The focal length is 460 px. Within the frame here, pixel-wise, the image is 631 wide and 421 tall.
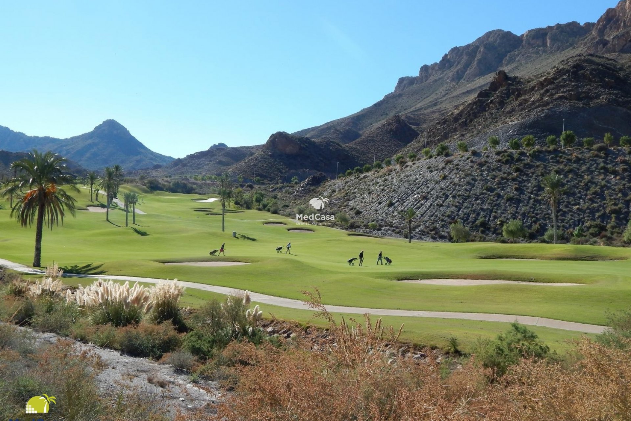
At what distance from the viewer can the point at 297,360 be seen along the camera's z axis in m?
6.01

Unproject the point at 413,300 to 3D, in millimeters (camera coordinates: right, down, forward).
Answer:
(4238, 3883, 19859)

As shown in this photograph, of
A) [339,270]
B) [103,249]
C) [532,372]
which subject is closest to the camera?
[532,372]

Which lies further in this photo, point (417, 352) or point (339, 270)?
point (339, 270)

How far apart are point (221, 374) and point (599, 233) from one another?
62792mm

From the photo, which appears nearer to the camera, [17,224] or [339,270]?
[339,270]

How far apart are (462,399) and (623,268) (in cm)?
3009

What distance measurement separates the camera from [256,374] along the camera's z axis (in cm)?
589

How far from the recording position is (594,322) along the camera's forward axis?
49.7 feet

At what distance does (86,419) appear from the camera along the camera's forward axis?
20.8ft

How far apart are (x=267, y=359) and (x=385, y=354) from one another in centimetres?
180

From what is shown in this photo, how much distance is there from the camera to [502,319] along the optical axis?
1581 cm

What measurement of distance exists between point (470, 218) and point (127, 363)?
6396 cm

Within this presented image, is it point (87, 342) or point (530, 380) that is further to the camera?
point (87, 342)

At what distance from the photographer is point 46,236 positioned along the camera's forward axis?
183ft

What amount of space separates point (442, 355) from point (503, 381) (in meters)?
5.06

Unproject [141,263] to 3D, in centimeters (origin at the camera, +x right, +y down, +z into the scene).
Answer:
(-1112, 339, 2939)

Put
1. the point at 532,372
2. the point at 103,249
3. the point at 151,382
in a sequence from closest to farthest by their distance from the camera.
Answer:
the point at 532,372 → the point at 151,382 → the point at 103,249

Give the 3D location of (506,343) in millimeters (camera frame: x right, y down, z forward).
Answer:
(3988, 2774, 9594)

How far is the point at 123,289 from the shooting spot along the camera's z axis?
14375 millimetres

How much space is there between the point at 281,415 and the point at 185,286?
16818 millimetres

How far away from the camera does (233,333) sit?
42.7 ft

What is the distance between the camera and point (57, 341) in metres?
11.0
